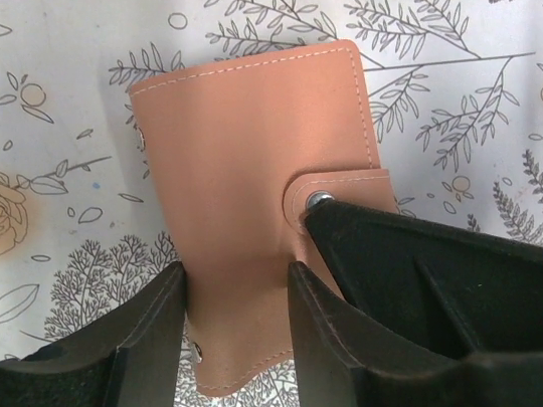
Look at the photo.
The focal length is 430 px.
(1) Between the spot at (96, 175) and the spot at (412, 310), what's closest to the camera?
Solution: The spot at (412, 310).
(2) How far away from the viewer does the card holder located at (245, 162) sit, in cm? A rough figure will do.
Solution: 14 cm.
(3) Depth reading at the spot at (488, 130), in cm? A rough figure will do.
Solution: 18 cm.
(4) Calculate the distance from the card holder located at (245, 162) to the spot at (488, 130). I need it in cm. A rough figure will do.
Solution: 11 cm.
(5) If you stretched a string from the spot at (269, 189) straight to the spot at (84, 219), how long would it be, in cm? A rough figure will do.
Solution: 7 cm.
